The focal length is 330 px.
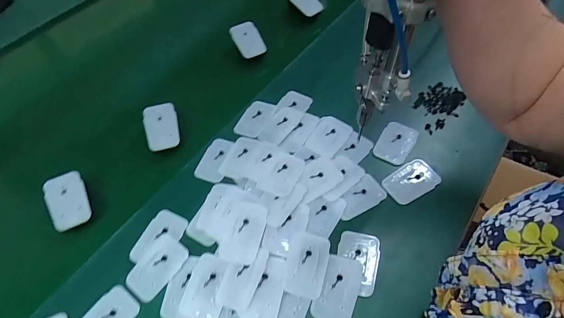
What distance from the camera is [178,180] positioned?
454 millimetres

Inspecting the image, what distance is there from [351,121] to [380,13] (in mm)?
255

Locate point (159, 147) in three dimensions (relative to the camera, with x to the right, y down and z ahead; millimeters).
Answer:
(-176, -17, 478)

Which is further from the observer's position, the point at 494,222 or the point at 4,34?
the point at 4,34

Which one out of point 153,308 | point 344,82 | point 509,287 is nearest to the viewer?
point 509,287

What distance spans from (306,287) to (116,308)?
0.698 ft

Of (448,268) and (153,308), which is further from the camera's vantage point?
(153,308)

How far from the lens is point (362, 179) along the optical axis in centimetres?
43.7

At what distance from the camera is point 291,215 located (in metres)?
0.402

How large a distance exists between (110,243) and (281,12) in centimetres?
57.0

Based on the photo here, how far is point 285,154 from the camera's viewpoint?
17.82 inches

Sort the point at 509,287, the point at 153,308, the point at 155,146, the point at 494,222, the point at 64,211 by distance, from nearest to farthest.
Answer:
the point at 509,287 < the point at 494,222 < the point at 153,308 < the point at 64,211 < the point at 155,146

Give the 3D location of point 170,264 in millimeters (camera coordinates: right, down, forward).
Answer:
(-130, 122, 384)

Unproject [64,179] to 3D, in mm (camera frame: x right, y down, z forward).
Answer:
(-282, 27, 431)

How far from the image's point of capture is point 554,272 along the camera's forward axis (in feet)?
0.673

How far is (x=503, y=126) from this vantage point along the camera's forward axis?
1.131 ft

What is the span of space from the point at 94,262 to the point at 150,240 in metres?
0.069

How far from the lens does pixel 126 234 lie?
16.21 inches

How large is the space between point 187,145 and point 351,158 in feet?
0.799

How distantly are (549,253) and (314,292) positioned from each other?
0.214 meters

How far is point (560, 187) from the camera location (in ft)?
0.807

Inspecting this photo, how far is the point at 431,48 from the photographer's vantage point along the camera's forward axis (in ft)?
1.547

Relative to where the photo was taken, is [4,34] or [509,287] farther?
[4,34]
